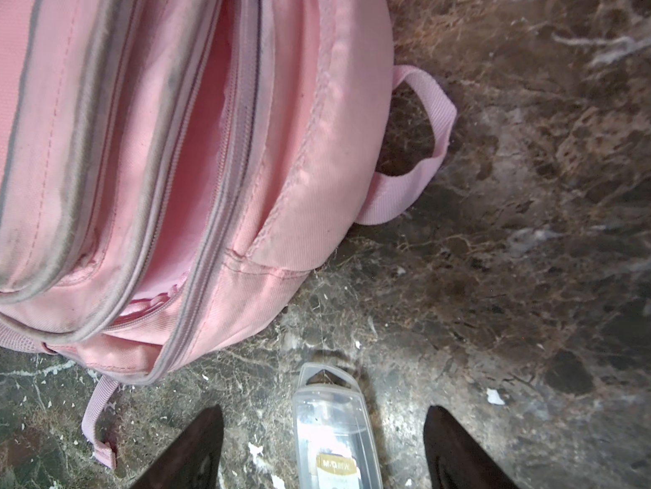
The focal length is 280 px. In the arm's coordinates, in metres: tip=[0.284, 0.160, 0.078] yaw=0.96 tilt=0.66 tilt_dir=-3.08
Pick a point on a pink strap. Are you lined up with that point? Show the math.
Pink strap: pixel (395, 192)
Going straight down, the gripper lands at: (370, 363)
Error right in the picture ~ 0.018 m
Error up in the picture ~ 0.080 m
Picture right, in the arm's axes = (cos(yaw), sin(yaw)) = (cos(0.96), sin(0.96)) = (0.574, 0.819)
Picture up, in the arm's axes = (-sin(yaw), cos(yaw)) = (-0.819, 0.574)
Move = error right * picture right + error up * picture up = 0.018 * (0.574, 0.819) + 0.080 * (-0.819, 0.574) = (-0.055, 0.061) m
Target = tip + move = (0.284, 0.160) + (-0.055, 0.061) = (0.229, 0.221) m
Distance to move = sqrt((-0.055)**2 + 0.061**2) = 0.082 m
Lined up (within 0.02 m)? 0.082 >= 0.02, so no
